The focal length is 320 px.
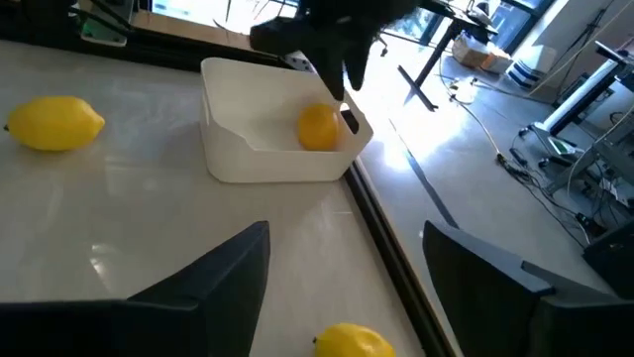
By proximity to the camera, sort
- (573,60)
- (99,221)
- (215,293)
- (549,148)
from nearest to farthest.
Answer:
1. (215,293)
2. (99,221)
3. (549,148)
4. (573,60)

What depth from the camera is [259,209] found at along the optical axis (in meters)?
0.360

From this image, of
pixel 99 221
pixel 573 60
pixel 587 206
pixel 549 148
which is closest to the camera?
pixel 99 221

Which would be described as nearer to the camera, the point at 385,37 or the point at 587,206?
the point at 587,206

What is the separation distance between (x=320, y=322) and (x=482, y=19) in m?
3.068

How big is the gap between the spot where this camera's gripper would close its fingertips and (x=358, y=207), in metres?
0.313

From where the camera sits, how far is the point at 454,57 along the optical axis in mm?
4444

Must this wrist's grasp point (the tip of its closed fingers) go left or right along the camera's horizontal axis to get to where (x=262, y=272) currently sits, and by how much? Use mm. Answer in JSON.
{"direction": "left", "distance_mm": 28}

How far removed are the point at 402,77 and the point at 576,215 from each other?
195.6cm

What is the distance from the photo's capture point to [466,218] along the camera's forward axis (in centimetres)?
199.3

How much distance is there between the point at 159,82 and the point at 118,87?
0.055 metres

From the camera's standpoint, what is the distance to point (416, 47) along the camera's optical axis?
3.951 metres

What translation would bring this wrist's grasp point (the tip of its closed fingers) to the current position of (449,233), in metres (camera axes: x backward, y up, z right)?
(0.015, 0.003, 0.026)

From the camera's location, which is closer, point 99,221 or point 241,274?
point 241,274

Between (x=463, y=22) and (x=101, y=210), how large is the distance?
9.366ft

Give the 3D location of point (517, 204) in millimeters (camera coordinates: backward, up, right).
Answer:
(-2344, -190, 1425)

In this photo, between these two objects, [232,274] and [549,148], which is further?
[549,148]

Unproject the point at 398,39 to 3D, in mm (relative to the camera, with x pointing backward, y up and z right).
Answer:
(-3939, 1712, 928)

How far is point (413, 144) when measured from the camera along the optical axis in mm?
2417

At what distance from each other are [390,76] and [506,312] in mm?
3388

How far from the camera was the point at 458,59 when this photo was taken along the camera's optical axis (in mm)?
4399

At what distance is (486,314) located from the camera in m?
0.073

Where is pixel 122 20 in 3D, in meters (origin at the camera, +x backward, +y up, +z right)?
(-0.466, 0.232, -0.294)

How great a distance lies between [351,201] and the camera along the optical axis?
423 millimetres

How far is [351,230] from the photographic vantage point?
0.388 m

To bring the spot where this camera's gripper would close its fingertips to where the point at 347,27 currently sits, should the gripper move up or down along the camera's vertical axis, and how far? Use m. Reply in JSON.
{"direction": "up", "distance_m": 0.160}

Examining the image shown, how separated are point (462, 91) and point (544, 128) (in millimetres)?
942
